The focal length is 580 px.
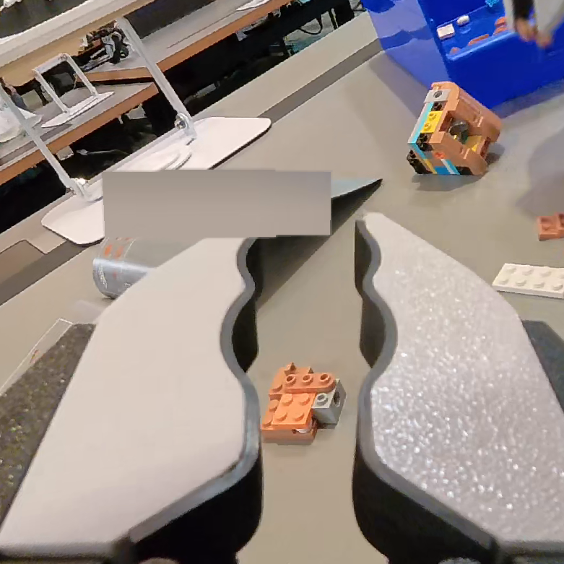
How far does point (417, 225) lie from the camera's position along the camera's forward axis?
33.3cm

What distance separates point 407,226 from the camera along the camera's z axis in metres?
0.337

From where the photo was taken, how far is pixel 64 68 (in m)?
2.449

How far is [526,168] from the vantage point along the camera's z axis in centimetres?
33.5

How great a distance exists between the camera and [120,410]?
0.081 metres

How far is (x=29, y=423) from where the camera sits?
0.261ft

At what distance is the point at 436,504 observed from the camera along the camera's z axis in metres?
0.067
